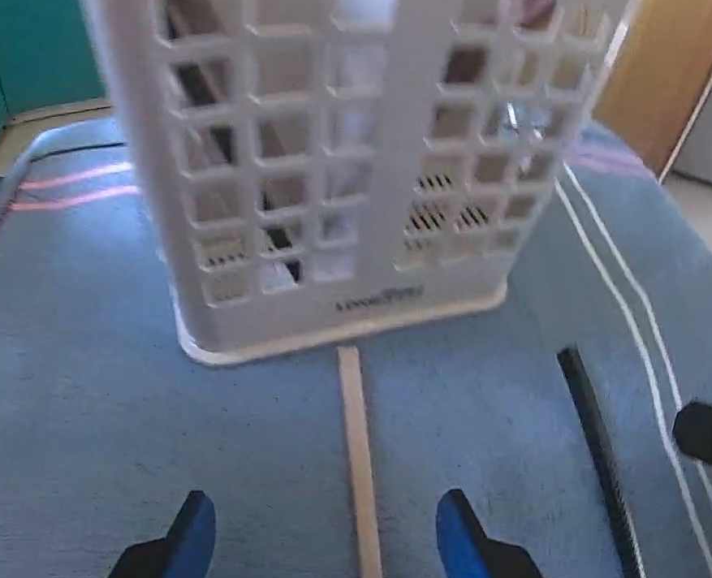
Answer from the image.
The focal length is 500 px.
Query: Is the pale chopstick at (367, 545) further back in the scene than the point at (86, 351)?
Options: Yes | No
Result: No
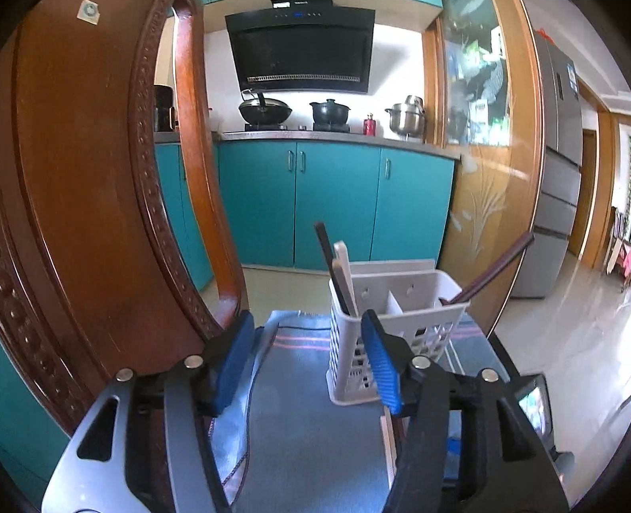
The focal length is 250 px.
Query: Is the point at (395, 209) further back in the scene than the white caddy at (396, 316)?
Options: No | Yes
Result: Yes
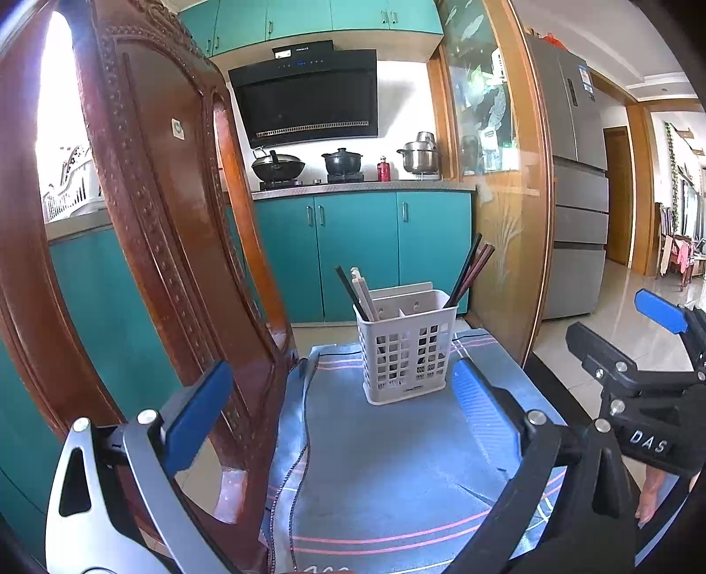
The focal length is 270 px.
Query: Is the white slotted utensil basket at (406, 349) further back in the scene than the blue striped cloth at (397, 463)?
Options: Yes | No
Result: Yes
